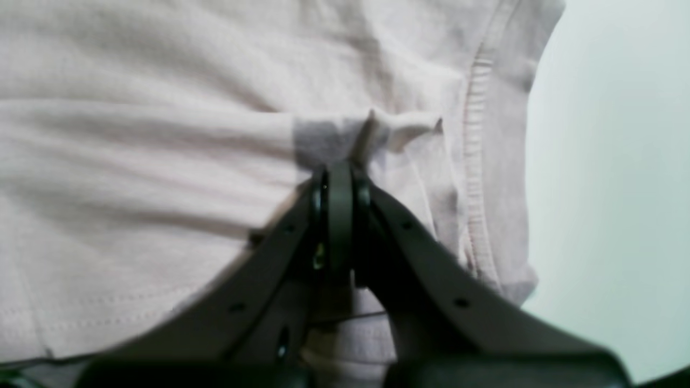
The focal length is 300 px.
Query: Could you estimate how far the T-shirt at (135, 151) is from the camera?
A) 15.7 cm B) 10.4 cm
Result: B) 10.4 cm
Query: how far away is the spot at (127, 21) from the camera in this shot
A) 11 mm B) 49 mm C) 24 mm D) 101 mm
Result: D) 101 mm
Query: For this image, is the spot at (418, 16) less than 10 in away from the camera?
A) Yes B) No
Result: A) Yes
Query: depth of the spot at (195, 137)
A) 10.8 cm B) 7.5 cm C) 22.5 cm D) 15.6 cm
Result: A) 10.8 cm
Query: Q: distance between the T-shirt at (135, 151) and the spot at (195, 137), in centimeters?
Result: 2.0 cm.
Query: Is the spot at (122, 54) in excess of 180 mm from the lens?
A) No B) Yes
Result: A) No
